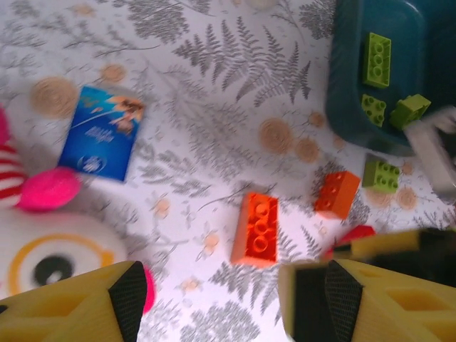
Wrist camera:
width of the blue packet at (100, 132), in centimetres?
5.1 centimetres
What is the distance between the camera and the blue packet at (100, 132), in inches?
9.0 inches
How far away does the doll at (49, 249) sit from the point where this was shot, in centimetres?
17.2 centimetres
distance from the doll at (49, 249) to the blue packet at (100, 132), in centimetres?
9.9 centimetres
